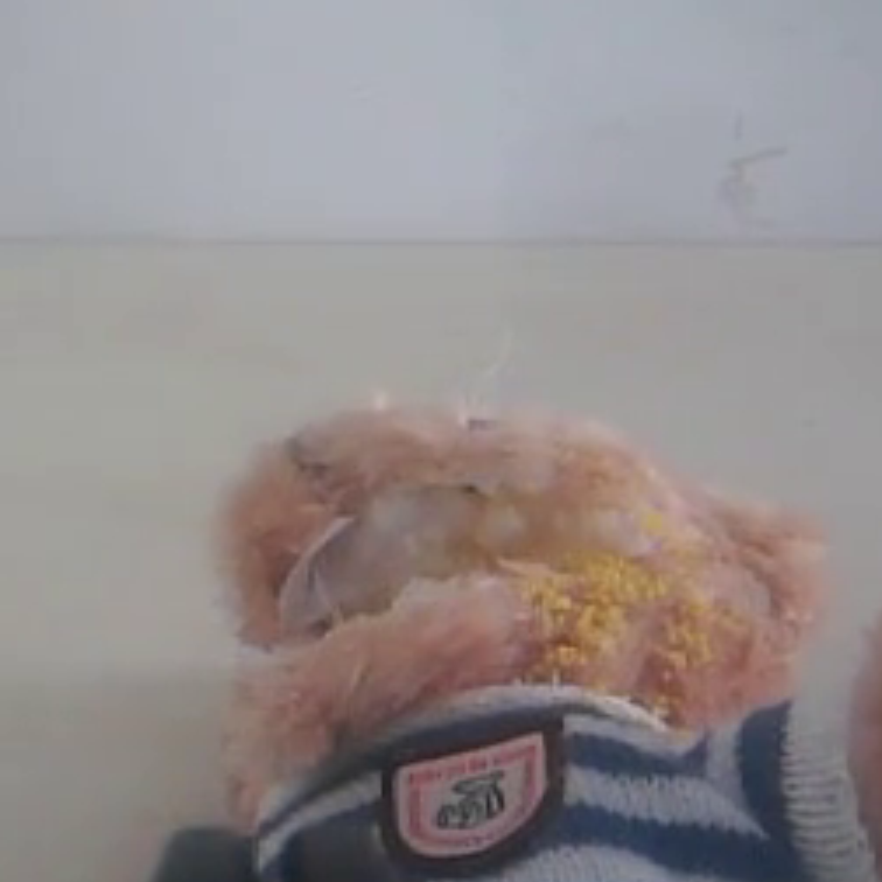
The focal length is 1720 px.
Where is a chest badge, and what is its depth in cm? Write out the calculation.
Pixel: (467, 806)
Edge pixels: (385, 826), (559, 785)
Span in the image = √((559 - 385)² + (826 - 785)²) = 179 px
Physical span ≈ 2.8 cm
Depth = focal length × physical span / span in the image = 1720 × 2.8 / 179 = 26.9 cm
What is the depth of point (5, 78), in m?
0.651
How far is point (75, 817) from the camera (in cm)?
40.0
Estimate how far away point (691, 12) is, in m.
0.628
